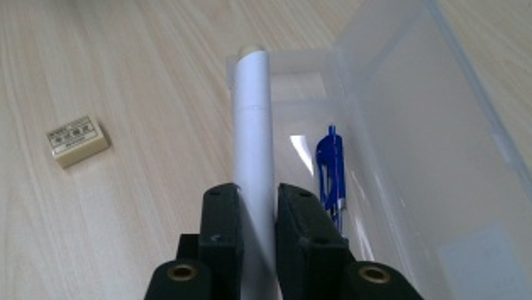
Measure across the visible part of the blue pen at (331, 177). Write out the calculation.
Actual size ≈ 1.5 cm
Opposite edges: (318, 178), (345, 177)
Size in the image = √((345 - 318)² + (178 - 177)²) = 27 px
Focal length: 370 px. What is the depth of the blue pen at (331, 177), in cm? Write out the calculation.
Depth = focal length · actual size / size in the image = 370 · 1.5 / 27 = 20.6 cm
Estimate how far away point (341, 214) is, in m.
0.205
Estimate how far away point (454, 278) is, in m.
0.157
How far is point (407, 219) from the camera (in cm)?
19.4
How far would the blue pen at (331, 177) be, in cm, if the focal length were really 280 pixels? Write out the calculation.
Depth = focal length · actual size / size in the image = 280 · 1.5 / 27 = 15.6 cm
